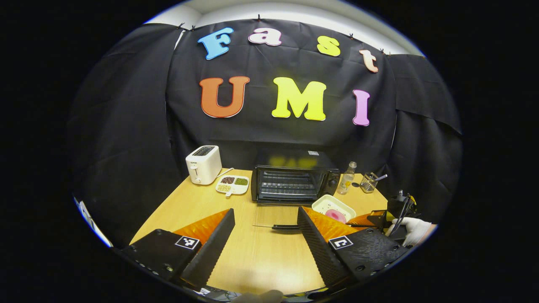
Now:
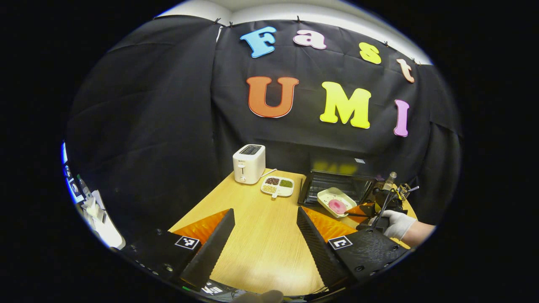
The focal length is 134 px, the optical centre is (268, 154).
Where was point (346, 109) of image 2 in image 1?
[299, 102]
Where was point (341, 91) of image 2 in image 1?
[294, 85]
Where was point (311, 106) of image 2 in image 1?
[263, 103]
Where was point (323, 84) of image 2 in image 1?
[275, 80]
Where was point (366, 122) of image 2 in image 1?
[322, 114]
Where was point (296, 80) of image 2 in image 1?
[247, 78]
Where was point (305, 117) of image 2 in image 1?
[258, 114]
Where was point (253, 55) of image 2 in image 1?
[207, 57]
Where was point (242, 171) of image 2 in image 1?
[196, 172]
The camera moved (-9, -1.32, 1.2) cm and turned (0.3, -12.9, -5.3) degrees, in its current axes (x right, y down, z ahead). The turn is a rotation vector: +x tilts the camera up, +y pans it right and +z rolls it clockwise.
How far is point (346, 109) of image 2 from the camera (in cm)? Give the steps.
Same point in image 1: (299, 102)
Lens distortion: too large to triangulate
Estimated depth ≈ 66.7 cm
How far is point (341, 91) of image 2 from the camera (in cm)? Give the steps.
Same point in image 1: (294, 85)
Lens distortion: too large to triangulate
Estimated depth ≈ 63.7 cm
